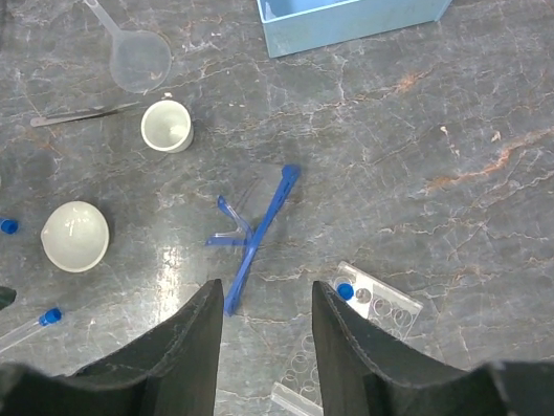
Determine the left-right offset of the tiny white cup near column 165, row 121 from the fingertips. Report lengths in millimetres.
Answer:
left by 94 mm
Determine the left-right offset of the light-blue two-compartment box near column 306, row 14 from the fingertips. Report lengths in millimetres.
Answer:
right by 31 mm
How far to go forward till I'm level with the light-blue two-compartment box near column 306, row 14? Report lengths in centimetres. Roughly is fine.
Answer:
26 cm
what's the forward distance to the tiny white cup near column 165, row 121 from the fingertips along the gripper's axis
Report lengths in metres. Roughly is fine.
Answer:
0.24 m
